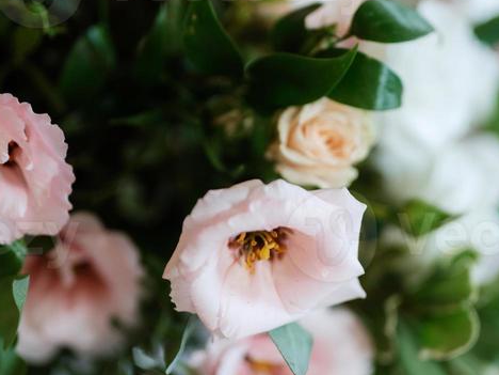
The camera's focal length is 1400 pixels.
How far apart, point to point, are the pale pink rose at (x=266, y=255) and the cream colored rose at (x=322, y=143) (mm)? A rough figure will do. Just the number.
63

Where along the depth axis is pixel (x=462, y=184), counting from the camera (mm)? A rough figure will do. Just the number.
698

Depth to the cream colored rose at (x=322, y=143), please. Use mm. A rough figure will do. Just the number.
589

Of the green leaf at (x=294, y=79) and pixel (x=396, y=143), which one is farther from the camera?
pixel (x=396, y=143)

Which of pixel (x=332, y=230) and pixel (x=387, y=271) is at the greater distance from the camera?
pixel (x=387, y=271)

